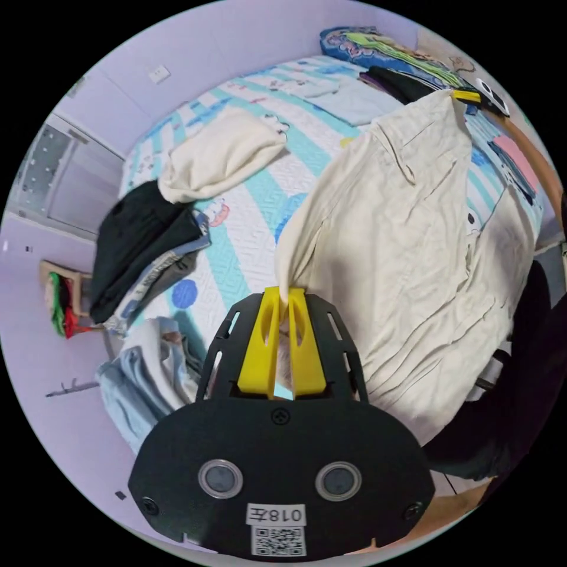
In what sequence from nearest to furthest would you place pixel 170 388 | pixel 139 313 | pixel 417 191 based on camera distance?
pixel 170 388 < pixel 417 191 < pixel 139 313

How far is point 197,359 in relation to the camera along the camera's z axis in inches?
13.41

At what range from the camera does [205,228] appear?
373 mm

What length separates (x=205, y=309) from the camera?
35.9 centimetres

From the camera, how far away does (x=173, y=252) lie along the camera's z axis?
1.076ft

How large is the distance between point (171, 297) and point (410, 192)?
0.666m

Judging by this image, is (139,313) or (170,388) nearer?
(170,388)

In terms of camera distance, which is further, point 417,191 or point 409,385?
point 417,191

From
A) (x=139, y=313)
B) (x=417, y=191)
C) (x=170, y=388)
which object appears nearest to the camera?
(x=170, y=388)

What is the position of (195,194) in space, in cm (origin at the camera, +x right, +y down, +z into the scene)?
(-23.9, -25.1, 36.4)

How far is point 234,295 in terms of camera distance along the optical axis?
350 millimetres

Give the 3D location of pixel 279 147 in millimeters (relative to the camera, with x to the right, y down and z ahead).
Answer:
(-14, -357, 334)

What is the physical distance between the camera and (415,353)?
245 mm

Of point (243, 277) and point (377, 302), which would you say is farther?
point (243, 277)

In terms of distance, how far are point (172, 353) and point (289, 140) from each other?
0.613m

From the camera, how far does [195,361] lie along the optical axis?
0.331 meters

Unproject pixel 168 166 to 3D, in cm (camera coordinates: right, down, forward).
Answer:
(-38.5, -39.7, 37.3)

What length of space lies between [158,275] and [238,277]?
205 mm

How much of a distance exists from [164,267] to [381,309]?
46.8cm

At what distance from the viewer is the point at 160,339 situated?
26.3 cm

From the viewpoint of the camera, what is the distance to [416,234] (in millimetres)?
283

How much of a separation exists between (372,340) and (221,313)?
0.310 m

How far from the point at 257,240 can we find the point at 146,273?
283 millimetres
